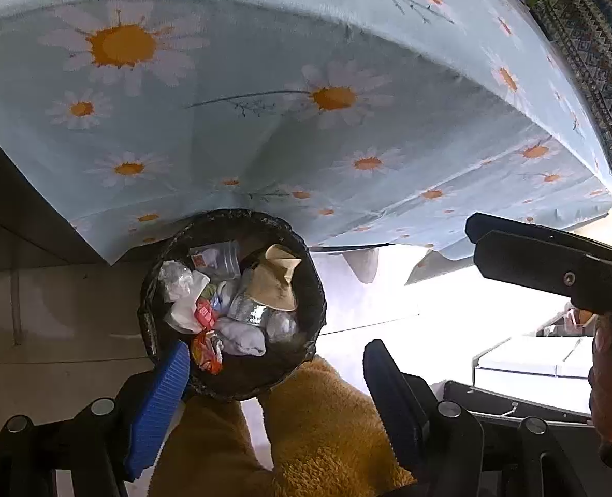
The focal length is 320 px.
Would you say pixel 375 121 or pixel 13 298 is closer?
pixel 375 121

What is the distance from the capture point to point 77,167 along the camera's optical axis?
0.170 meters

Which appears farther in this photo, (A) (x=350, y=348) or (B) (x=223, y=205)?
(A) (x=350, y=348)

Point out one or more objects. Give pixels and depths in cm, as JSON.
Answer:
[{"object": "brown paper bag", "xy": [275, 279], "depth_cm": 43.1}, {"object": "light blue daisy cloth", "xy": [226, 23], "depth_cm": 9.2}, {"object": "black bag", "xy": [308, 302], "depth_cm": 44.9}]

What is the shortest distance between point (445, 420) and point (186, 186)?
0.889ft

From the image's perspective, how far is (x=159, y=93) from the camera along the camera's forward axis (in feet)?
0.413

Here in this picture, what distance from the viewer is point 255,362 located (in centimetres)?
42.1

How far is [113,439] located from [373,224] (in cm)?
43.7

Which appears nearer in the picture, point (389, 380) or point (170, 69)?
point (389, 380)

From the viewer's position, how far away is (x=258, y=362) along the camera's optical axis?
423 mm

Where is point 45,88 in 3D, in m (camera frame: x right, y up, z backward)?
(-0.110, 0.072, -0.091)

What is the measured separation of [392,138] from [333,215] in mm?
205

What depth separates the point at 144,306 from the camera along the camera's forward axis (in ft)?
1.087

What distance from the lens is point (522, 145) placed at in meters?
0.207

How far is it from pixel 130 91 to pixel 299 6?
84 millimetres

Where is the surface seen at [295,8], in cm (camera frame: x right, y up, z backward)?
(-0.2, 8.5, -9.0)

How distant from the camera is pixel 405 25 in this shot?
11.3 centimetres

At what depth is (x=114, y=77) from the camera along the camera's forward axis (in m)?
0.105
